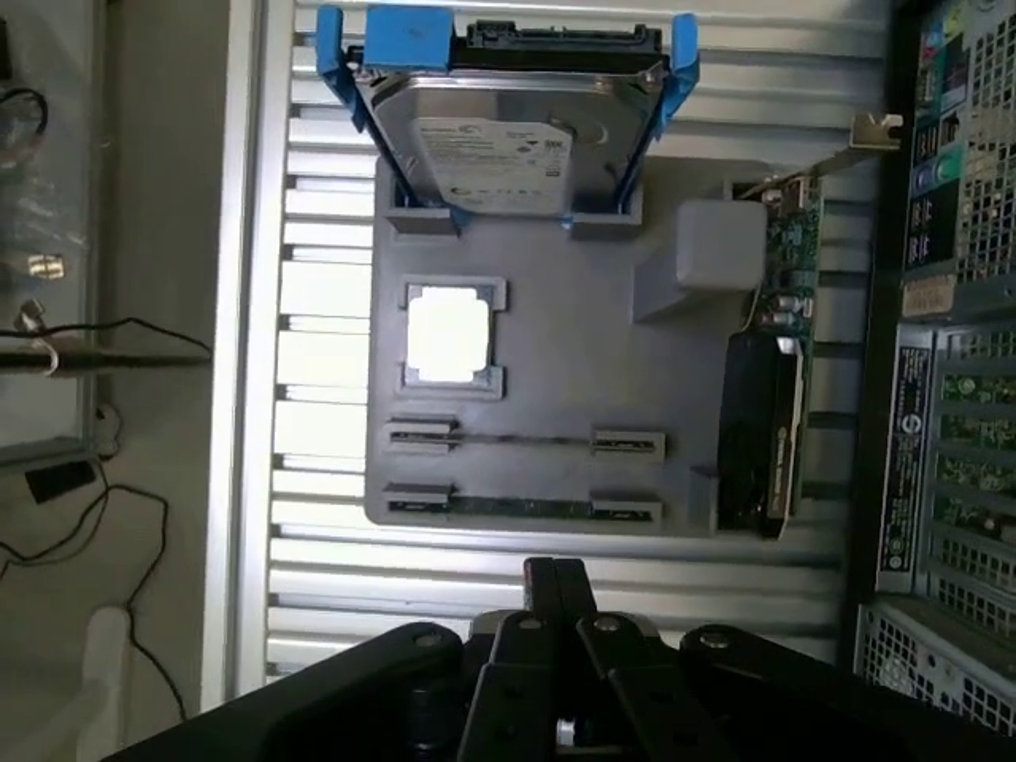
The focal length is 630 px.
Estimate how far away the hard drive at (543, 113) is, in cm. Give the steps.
True size: about 11.0 cm
Edge pixels: (349, 108), (668, 117)
Apparent size = sqrt((668 - 349)^2 + (117 - 108)^2) = 319 px
Depth = focal length * true size / apparent size = 630 * 11.0 / 319 = 21.7 cm
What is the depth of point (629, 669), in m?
0.092
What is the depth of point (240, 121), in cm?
35.1
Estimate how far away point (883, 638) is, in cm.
32.1
